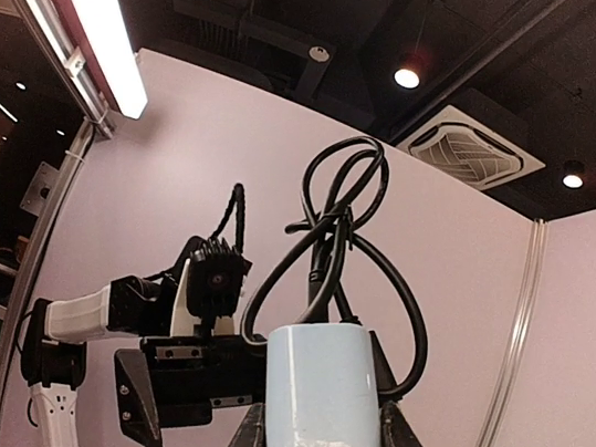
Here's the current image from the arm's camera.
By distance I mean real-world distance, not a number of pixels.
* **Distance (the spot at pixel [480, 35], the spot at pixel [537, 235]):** 225.6 cm
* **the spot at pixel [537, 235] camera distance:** 82.4 cm
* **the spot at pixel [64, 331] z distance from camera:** 43.4 cm
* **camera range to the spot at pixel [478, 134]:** 247.9 cm
